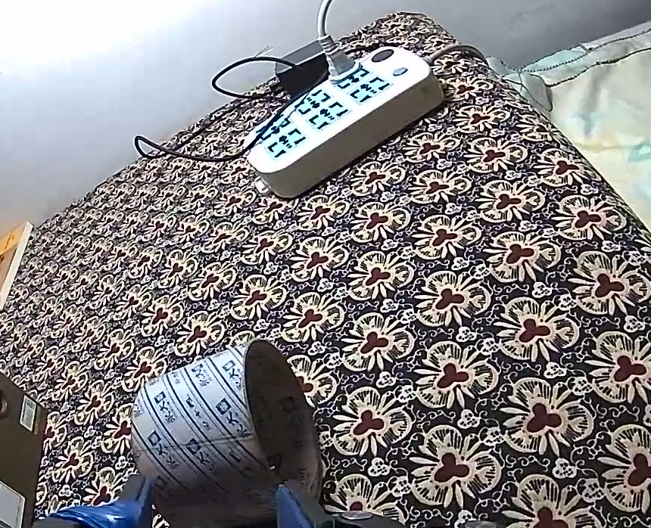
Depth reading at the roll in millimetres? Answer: 216 mm.
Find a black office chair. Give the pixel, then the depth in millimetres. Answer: Not in frame.
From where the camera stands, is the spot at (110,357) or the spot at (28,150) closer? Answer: The spot at (110,357).
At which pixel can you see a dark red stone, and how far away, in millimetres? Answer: Not in view.
